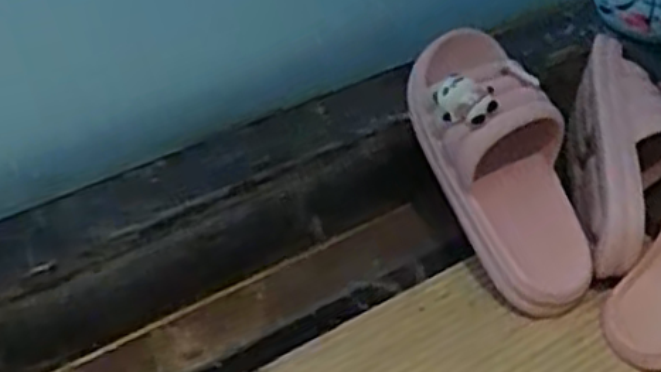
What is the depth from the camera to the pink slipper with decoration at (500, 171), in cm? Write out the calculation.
Opposite edges: (441, 36), (578, 301)
True size across the view ≈ 24.5 cm
Size in the image = √((578 − 441)² + (301 − 36)²) = 298 px
Focal length ≈ 890 px
Depth = focal length × true size / size in the image = 890 × 24.5 / 298 = 73.2 cm
